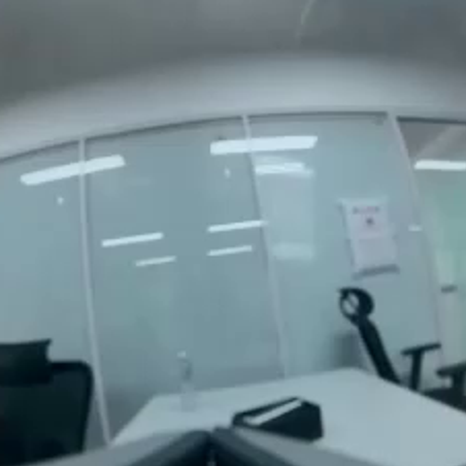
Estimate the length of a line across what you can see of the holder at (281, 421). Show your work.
Physical span ≈ 19.7 cm
Edge pixels: (248, 408), (321, 422)
Apparent span = √((321 - 248)² + (422 - 408)²) = 74 px
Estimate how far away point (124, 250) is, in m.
1.83
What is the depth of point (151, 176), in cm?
189.1
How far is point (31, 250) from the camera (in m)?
1.85
